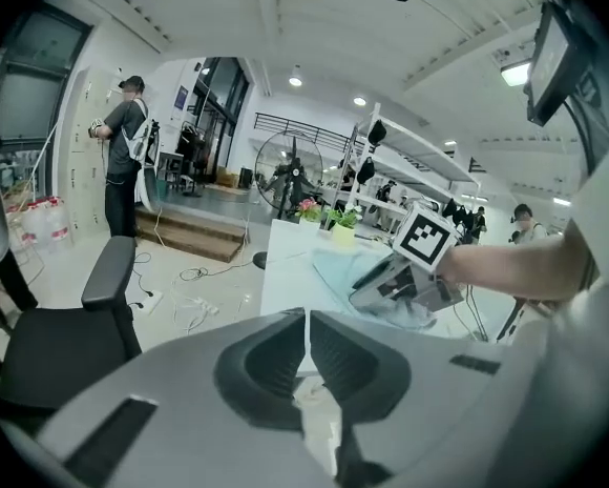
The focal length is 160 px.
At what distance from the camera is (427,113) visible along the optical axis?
63.58 inches

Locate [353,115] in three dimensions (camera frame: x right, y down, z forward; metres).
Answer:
(2.065, -5.419, 5.347)

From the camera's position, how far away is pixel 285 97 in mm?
5166

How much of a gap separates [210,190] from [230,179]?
63.87 inches

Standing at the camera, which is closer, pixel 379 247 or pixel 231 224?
pixel 379 247

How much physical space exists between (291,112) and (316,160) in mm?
6116

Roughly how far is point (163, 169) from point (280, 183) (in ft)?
8.955

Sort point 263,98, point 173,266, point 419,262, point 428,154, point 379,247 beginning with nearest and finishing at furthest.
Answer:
1. point 419,262
2. point 379,247
3. point 173,266
4. point 428,154
5. point 263,98

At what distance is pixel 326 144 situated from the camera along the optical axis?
6010 mm

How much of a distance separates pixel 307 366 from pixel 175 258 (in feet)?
5.763

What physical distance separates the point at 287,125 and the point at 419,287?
24.639ft

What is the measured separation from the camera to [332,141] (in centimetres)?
594.4

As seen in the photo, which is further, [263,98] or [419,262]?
[263,98]

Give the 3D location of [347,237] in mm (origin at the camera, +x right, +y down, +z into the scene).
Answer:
(185, -29, 673)

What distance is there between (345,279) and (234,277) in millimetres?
1329

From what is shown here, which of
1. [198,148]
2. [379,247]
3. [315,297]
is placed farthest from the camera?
[198,148]

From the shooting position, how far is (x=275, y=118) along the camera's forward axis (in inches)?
217.51

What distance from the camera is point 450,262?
0.187m

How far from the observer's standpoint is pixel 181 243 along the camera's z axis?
1474mm

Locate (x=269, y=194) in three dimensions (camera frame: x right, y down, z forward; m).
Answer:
(-0.332, -0.468, 1.427)

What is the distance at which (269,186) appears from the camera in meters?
1.371

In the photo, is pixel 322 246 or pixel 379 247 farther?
pixel 379 247

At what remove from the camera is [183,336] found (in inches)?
29.27
